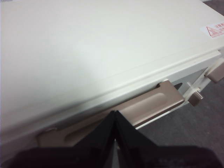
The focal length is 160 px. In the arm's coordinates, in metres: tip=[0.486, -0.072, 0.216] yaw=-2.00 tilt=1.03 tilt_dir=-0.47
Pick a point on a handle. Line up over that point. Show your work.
Handle: pixel (150, 105)
Going straight down, the gripper lands at: (116, 122)
Error right in the image ≈ 0.030 m
Error up in the image ≈ 0.018 m
Image right, in the arm's axes = (cos(yaw), sin(yaw)) = (cos(-2.00), sin(-2.00)) = (-0.416, -0.909)
Image up, in the arm's axes = (-sin(yaw), cos(yaw)) = (0.909, -0.416)
Move = error right · image right + error up · image up = 0.030 · (-0.416, -0.909) + 0.018 · (0.909, -0.416) = (0.004, -0.035) m
New position = tip + move = (0.486, -0.072) + (0.004, -0.035) = (0.490, -0.107) m
Distance to move = √(0.004² + (-0.035)²) = 0.035 m
Already lined up (within 0.02 m)? 0.035 ≥ 0.02, so no
